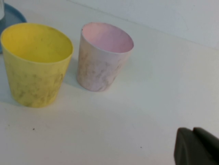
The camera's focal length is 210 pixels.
From one end to the other, the pink cup near (103,57) is roughly 0.120 metres.
To fit around the pink cup near (103,57), the fingers should spread 0.078 metres.
In the real scene, the yellow cup near (34,65) and the pink cup near (103,57) are separated by 0.105 metres, point to point.
The range from the camera to the pink cup near (103,57) is 0.311 metres.
From the lens, the yellow cup near (34,65) is about 0.243 metres away.
